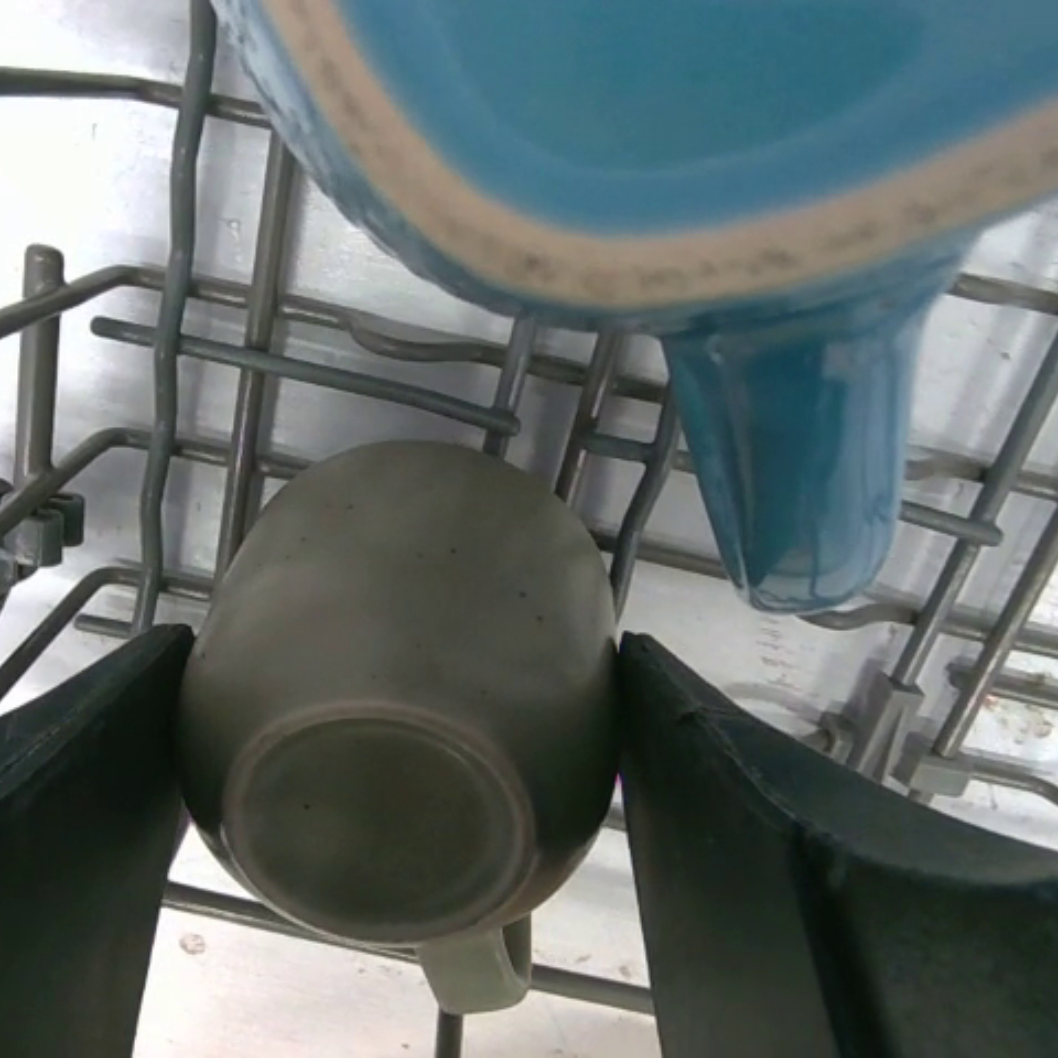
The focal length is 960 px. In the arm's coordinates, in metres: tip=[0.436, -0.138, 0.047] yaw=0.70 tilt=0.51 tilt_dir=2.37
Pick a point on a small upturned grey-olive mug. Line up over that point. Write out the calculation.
Small upturned grey-olive mug: pixel (391, 684)
Going straight down, the gripper lands at: (405, 648)
Gap right in the image ~ 0.002 m
Gap up in the image ~ 0.015 m (measured in the arm's xy plane; from this camera angle, the point appears below the landing spot)
Image right, in the arm's axes = (cos(yaw), sin(yaw)) = (cos(0.70), sin(0.70)) = (0.765, 0.644)
Image up, in the arm's axes = (-sin(yaw), cos(yaw)) = (-0.644, 0.765)
Move = gap right * image right + gap up * image up = 0.002 * (0.765, 0.644) + 0.015 * (-0.644, 0.765) = (-0.008, 0.013) m
Target = tip + move = (0.436, -0.138) + (-0.008, 0.013) = (0.428, -0.125) m
Length of the move = sqrt((-0.008)**2 + 0.013**2) = 0.015 m
Lined up to begin with (within 0.02 m)? 0.015 < 0.02, so yes
